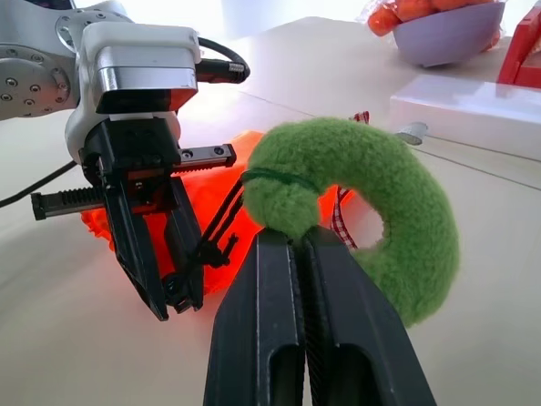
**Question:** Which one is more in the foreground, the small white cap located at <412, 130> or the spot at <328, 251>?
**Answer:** spot at <328, 251>

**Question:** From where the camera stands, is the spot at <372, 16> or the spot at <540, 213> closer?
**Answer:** spot at <540, 213>

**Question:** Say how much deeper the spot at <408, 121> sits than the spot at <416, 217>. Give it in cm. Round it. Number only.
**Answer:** 29

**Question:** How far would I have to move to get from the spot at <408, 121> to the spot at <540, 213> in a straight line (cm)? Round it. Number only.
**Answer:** 17

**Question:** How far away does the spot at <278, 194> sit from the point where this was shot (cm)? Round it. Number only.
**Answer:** 9

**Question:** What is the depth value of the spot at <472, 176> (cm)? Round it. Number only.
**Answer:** 31

